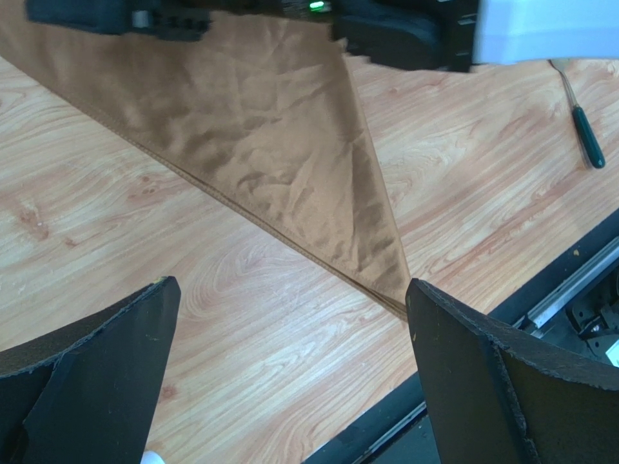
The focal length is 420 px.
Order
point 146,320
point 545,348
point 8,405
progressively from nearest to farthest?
point 8,405 → point 545,348 → point 146,320

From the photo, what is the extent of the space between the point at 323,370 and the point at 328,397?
0.025 meters

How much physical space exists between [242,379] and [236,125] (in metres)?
0.227

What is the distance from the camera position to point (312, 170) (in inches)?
16.09

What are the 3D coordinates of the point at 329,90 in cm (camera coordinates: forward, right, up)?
(42.9, 2.0, 14.4)

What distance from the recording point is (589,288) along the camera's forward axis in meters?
0.507

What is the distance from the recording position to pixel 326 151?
417 mm

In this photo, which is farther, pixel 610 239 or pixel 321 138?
pixel 610 239

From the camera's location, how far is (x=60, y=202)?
325 mm

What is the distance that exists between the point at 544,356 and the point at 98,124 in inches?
14.28

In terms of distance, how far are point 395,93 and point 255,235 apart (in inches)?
8.85

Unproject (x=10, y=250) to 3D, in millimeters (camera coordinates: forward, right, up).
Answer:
(307, -228, -14)

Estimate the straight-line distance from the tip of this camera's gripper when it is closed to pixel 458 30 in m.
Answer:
0.170

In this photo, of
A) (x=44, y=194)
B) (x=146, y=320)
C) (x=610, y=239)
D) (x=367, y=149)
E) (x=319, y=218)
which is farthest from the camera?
(x=610, y=239)

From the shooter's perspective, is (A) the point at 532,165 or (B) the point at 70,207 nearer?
(B) the point at 70,207

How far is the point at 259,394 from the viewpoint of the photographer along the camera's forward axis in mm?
358

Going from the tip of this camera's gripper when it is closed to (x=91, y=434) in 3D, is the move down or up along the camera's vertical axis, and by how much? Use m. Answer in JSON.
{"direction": "down", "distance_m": 0.022}

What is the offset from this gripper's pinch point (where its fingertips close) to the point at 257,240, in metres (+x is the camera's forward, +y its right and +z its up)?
(0.229, -0.041, 0.012)

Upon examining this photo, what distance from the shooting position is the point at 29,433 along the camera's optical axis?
0.064 meters

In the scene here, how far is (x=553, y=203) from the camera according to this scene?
519mm

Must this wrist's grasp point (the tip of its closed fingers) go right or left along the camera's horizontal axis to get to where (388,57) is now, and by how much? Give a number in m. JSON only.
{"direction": "right", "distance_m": 0.051}

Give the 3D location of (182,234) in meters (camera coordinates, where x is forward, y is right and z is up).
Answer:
(0.355, -0.110, -0.003)

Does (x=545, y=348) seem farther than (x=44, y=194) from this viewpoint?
No

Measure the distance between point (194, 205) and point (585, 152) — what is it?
0.505 meters

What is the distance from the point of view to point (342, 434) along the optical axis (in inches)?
15.13

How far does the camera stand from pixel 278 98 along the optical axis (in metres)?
0.407

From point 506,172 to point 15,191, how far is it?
49.7 centimetres
